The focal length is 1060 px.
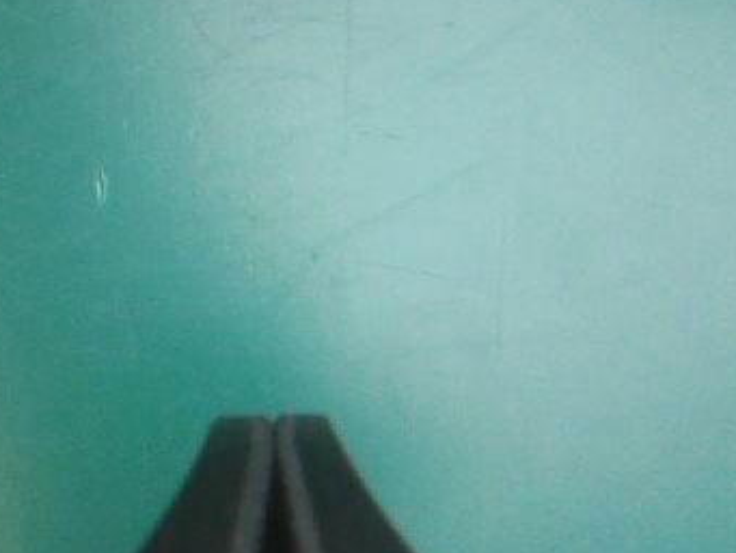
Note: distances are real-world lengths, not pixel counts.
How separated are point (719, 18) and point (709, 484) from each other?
11.4cm

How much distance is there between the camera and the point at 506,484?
0.264 m

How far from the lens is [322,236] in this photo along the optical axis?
0.264 m

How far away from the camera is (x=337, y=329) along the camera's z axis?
0.263m

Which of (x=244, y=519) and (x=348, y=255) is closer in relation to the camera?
(x=244, y=519)

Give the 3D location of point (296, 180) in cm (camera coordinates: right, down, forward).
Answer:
(-1.8, -2.4, 26.4)

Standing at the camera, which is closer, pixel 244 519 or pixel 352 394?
pixel 244 519

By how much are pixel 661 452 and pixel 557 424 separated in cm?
2.5

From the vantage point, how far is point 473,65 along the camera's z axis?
268 millimetres

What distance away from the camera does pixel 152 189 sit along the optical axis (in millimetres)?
261

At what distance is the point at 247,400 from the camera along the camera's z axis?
0.260 meters

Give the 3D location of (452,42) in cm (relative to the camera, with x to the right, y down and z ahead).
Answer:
(2.1, -5.9, 26.8)

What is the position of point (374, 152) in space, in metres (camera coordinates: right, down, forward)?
(0.002, -0.031, 0.266)

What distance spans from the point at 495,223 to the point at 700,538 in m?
0.088

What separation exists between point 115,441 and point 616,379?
12.2 cm

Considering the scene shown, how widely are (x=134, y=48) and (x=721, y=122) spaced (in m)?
0.147

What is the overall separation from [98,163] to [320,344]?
0.071m

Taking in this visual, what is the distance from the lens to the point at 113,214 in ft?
0.852

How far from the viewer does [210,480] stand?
9.9 centimetres

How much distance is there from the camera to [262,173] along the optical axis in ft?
0.863
